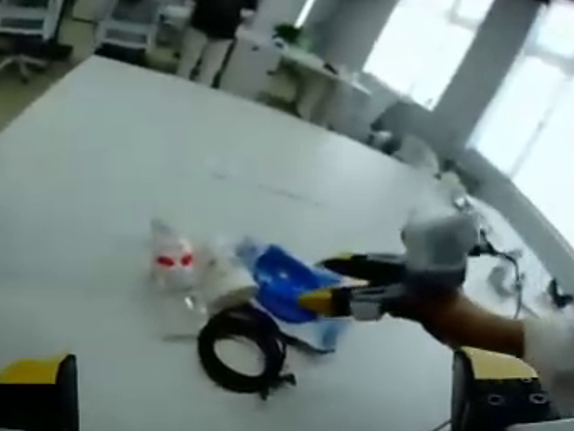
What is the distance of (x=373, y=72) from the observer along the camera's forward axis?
169.35 inches

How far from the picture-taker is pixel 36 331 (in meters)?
0.286

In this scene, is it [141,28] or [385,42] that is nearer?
[141,28]

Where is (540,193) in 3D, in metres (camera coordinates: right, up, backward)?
(1.979, 0.162, -2.134)

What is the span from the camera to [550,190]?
2.062 metres

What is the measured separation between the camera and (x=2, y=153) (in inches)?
17.57

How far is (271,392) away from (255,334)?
8.2 cm

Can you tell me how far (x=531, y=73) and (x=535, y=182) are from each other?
0.978m

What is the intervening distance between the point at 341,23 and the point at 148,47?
3813mm

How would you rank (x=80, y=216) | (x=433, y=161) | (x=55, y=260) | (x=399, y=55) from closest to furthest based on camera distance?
(x=55, y=260) < (x=80, y=216) < (x=433, y=161) < (x=399, y=55)

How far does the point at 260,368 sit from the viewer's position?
15.69 inches

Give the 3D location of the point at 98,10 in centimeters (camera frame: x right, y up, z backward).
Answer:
(-264.7, 298.2, -375.7)

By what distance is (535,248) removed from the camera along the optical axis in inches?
81.94

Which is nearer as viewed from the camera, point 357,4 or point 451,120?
point 451,120

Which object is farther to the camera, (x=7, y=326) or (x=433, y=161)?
(x=433, y=161)

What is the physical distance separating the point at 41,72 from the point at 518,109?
421.4 cm

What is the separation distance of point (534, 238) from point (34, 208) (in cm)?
282.7

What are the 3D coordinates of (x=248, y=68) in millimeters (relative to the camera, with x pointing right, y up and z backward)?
(-352, 1437, -3147)

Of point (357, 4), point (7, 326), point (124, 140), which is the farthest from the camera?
point (357, 4)

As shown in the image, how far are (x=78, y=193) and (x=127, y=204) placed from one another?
8.5cm

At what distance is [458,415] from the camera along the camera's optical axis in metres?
0.084

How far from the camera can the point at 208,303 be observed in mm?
397

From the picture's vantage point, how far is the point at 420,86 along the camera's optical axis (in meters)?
3.502
